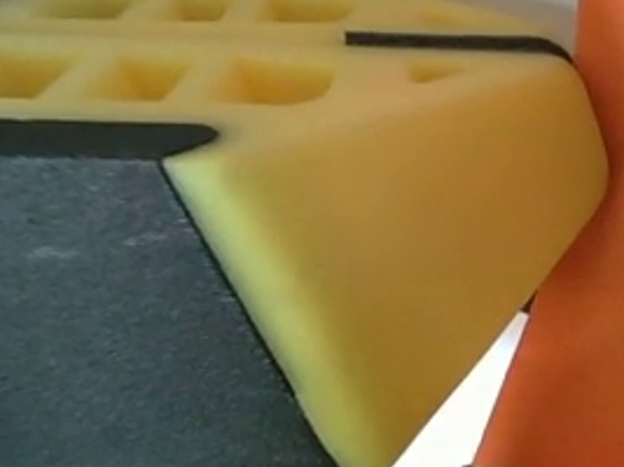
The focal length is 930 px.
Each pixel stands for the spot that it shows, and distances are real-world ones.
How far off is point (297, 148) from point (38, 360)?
0.03m

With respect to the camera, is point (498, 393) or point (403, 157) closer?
point (403, 157)

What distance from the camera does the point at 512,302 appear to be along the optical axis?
0.08 m

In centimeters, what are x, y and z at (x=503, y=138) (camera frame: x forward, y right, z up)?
(8.0, 1.7, 0.8)

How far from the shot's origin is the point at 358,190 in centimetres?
7.3

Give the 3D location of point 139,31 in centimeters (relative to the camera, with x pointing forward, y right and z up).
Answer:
(9.6, -1.7, 2.1)

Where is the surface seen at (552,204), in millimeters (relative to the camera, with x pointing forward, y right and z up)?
(85, 23, 3)

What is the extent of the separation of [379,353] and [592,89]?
0.112ft

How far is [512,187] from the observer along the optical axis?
8.1cm

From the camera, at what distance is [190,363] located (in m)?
0.08

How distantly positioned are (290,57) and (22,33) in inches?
1.13

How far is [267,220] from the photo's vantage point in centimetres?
7.0

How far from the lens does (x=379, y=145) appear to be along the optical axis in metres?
0.07

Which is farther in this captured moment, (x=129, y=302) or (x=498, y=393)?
(x=498, y=393)

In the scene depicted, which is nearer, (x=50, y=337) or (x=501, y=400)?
(x=50, y=337)

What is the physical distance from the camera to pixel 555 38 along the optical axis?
0.10 meters

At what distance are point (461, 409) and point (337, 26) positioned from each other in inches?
2.30

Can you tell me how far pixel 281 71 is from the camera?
3.37 inches

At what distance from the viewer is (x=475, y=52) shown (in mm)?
87

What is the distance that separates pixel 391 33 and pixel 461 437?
0.06 meters
